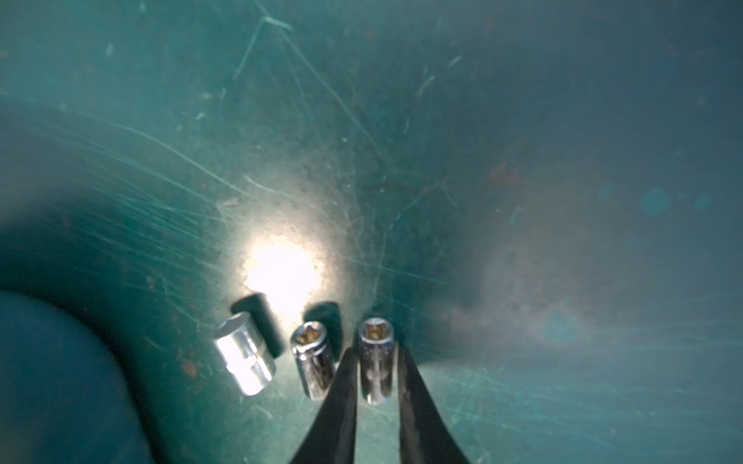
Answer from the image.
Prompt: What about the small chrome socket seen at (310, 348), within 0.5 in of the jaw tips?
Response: Nope

